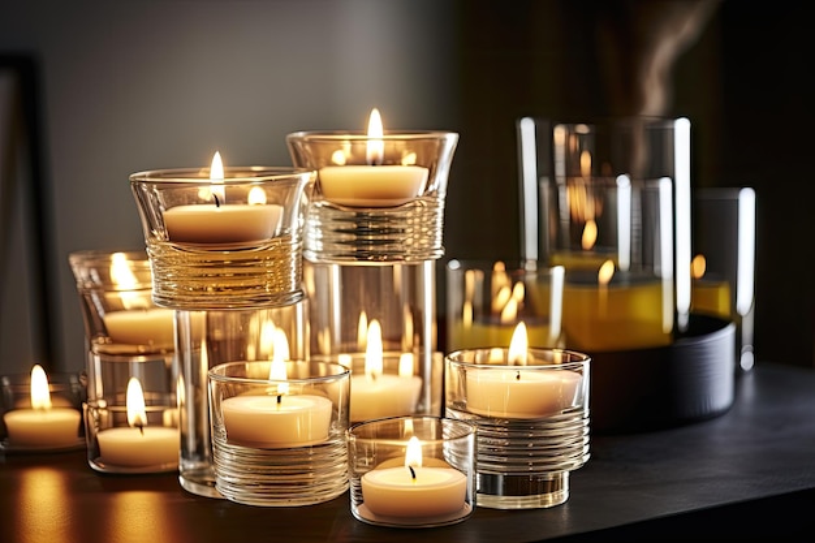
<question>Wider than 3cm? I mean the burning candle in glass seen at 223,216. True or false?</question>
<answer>true</answer>
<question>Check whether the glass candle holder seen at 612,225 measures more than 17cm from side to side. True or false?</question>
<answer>false</answer>
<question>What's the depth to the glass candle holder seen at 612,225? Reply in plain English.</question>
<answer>87.6cm, roughly.</answer>
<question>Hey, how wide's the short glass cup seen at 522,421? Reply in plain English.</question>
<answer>roughly 4.9cm</answer>
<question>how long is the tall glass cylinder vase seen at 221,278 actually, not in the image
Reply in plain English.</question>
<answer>Roughly 11.5cm at its longest.</answer>
